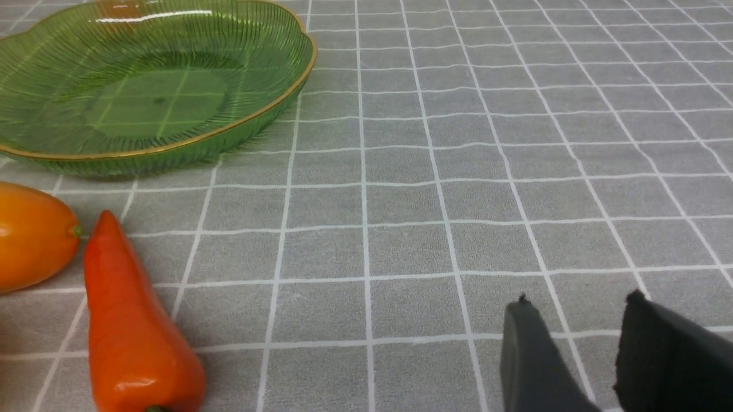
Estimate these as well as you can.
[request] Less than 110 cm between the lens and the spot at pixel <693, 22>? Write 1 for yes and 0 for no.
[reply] 1
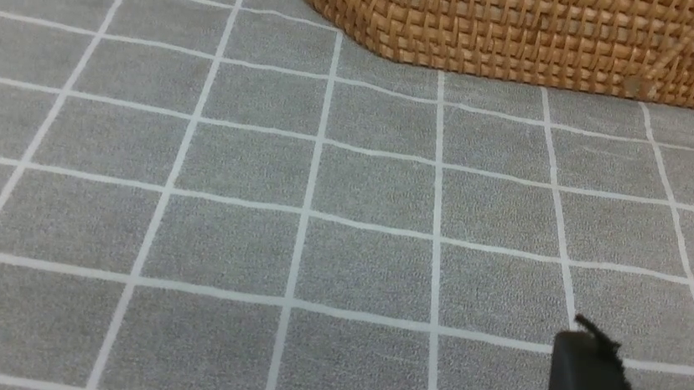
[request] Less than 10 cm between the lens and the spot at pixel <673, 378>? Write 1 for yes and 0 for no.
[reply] 0
